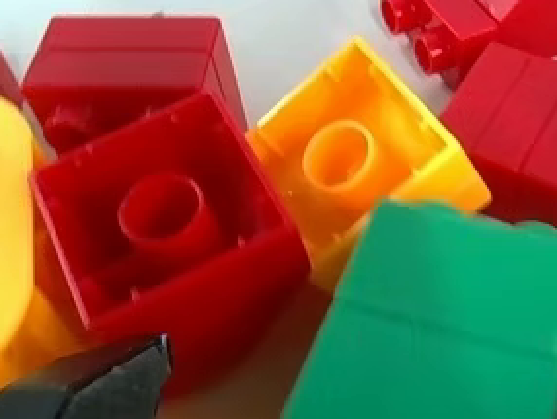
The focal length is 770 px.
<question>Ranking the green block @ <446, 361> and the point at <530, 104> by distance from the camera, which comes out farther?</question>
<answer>The point at <530, 104></answer>
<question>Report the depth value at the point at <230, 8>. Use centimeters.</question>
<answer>19.8 centimeters</answer>
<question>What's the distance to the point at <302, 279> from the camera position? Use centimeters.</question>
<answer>12.7 centimeters</answer>
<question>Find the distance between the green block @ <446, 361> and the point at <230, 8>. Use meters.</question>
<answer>0.126 meters</answer>
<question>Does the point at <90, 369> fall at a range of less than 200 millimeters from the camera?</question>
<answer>Yep</answer>
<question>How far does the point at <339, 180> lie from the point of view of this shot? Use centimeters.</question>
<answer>13.5 centimeters</answer>
